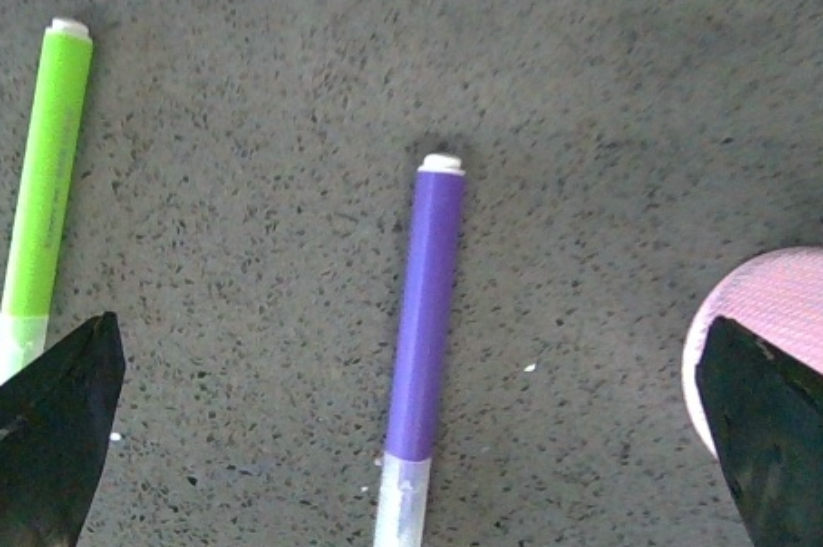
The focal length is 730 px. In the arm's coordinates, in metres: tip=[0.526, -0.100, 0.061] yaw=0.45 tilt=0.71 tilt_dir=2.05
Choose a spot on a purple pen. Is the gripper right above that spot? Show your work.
Purple pen: at (425, 310)
Spot straight below the gripper: (370, 336)
Gap right in the image ≈ 0.017 m
Gap up in the image ≈ 0.008 m
Image right, in the arm's axes = (cos(yaw), sin(yaw)) = (cos(0.45), sin(0.45)) = (0.900, 0.435)
Image up, in the arm's axes = (-sin(yaw), cos(yaw)) = (-0.435, 0.900)
Move = gap right * image right + gap up * image up = 0.017 * (0.900, 0.435) + 0.008 * (-0.435, 0.900) = (0.012, 0.015) m
Target = tip + move = (0.526, -0.100) + (0.012, 0.015) = (0.538, -0.085) m
Length of the move = sqrt(0.012^2 + 0.015^2) = 0.019 m
Lined up (within 0.02 m)? 0.019 < 0.02, so yes
